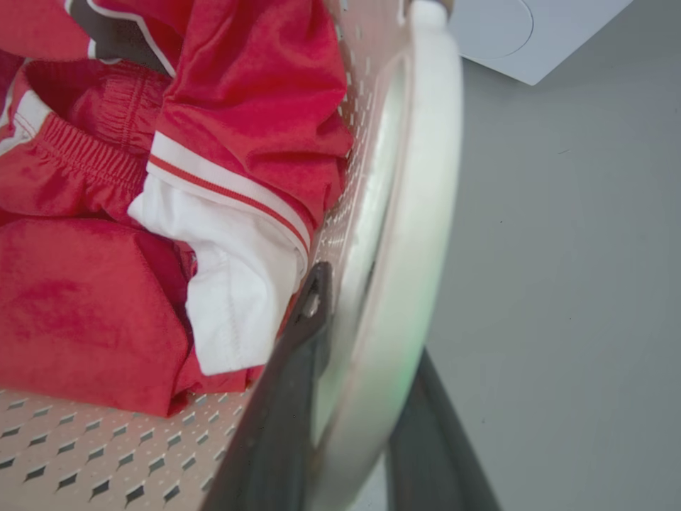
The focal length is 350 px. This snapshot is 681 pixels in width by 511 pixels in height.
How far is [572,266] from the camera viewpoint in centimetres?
46.1

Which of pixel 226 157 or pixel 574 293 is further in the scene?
pixel 574 293

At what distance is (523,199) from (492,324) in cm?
17.3

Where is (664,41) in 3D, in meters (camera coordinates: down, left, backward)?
(-0.332, -0.503, -0.511)

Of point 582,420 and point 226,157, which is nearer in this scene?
point 226,157

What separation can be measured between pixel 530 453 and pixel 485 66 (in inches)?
20.50

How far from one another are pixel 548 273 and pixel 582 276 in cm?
4.8

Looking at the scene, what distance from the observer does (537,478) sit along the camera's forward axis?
0.423m

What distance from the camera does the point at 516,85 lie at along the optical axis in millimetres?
490

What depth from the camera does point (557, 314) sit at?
17.76 inches

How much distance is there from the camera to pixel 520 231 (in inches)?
18.19

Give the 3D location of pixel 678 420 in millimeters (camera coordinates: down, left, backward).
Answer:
(221, -451, -445)

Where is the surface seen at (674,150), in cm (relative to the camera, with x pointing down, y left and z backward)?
(-15.4, -48.9, -49.0)

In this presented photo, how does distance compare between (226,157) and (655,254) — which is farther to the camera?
(655,254)

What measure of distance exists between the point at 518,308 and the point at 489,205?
0.457 feet

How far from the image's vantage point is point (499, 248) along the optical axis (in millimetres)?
457

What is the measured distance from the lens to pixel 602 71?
49.8cm

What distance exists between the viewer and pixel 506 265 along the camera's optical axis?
1.492ft

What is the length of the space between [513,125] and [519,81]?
0.230 feet

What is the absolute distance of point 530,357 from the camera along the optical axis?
0.442 meters

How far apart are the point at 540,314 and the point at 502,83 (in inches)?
12.76
